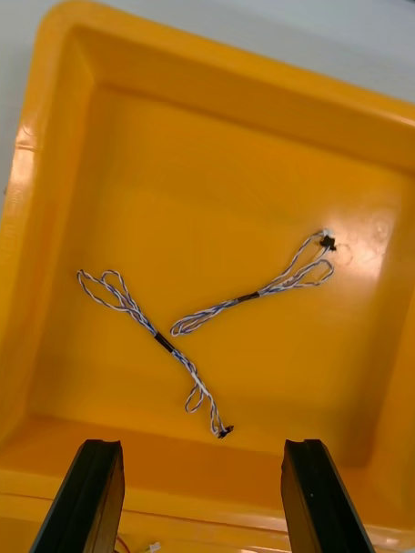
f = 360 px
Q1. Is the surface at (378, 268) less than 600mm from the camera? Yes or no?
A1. Yes

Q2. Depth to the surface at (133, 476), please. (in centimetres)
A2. Estimated at 24.7cm.

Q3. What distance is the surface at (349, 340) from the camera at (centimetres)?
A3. Depth: 31.4cm.

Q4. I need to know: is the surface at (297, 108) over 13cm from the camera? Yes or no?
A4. Yes

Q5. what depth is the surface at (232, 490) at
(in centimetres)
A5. 25.7cm or so.

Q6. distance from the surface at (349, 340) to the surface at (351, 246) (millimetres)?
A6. Just about 82mm.

